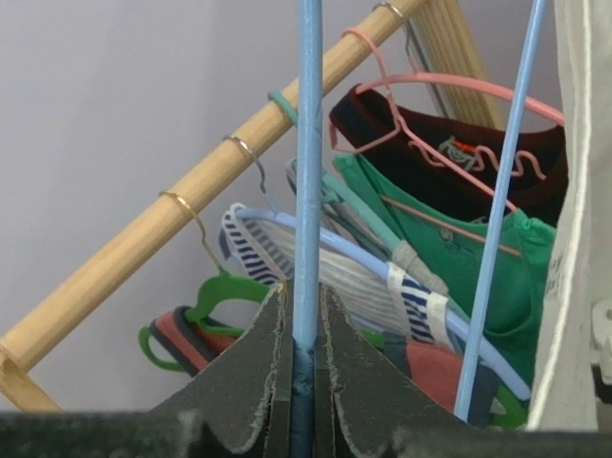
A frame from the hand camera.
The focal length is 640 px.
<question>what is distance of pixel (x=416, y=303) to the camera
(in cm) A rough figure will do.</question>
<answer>About 43 cm</answer>
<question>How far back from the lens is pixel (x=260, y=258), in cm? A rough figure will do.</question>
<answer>About 57 cm</answer>
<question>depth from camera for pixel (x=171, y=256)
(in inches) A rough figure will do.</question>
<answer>About 31 in</answer>
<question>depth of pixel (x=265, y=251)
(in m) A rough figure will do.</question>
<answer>About 0.57 m</answer>
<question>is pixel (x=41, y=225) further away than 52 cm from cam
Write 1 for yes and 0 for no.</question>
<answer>1</answer>
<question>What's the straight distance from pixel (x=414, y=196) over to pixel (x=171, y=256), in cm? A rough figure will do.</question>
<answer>About 30 cm</answer>
